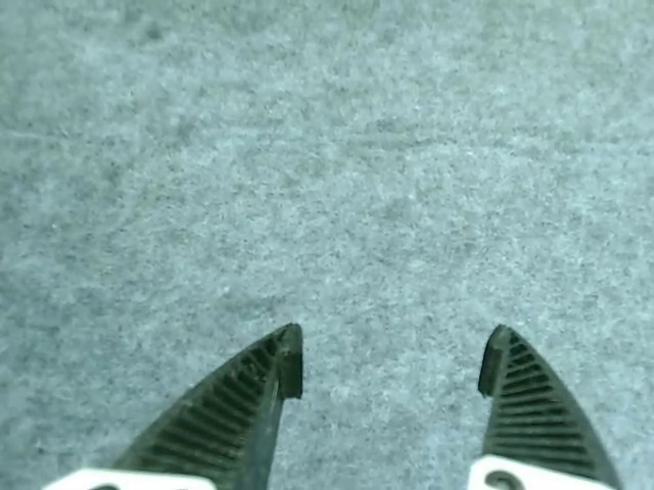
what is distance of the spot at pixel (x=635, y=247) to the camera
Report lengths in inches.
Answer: 6.9 in
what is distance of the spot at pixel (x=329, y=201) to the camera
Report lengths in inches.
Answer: 6.5 in
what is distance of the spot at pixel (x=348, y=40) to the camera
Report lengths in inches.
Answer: 7.1 in
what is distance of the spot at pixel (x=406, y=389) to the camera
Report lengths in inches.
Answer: 6.0 in
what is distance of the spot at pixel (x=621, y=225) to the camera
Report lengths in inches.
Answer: 7.0 in
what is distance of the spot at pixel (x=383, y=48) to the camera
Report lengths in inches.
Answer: 7.1 in
